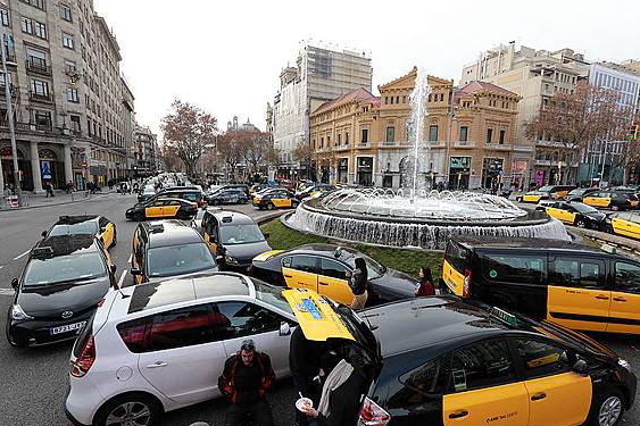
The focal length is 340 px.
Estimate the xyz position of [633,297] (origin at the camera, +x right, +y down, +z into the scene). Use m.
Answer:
(5.59, 1.50, 5.96)

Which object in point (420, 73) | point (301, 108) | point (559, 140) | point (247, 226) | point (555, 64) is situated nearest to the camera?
point (247, 226)

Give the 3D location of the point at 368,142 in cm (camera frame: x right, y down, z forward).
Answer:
(850, -1222, 5828)

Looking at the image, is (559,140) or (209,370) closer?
(209,370)

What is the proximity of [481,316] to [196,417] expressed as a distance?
12.3 ft

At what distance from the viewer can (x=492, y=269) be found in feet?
21.0

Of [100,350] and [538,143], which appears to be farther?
[538,143]

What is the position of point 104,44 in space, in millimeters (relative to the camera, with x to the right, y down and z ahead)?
(-40172, -31322, 62825)

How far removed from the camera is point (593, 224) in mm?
18122

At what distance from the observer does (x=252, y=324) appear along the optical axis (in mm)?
4535

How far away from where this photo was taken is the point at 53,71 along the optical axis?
40.8 metres

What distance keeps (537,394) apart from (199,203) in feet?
76.1

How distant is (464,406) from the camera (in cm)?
319

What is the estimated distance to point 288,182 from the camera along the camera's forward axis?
47299mm

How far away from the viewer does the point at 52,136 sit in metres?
40.0

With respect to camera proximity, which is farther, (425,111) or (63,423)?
(425,111)

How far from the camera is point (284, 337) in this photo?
15.3 ft

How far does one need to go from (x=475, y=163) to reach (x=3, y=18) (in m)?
62.3

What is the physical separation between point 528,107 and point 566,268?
64.9m

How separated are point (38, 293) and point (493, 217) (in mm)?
14002

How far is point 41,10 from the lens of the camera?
1543 inches

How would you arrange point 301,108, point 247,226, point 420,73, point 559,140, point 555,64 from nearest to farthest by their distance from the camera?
point 247,226 < point 420,73 < point 559,140 < point 555,64 < point 301,108

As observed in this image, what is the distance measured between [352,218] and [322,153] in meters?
57.7
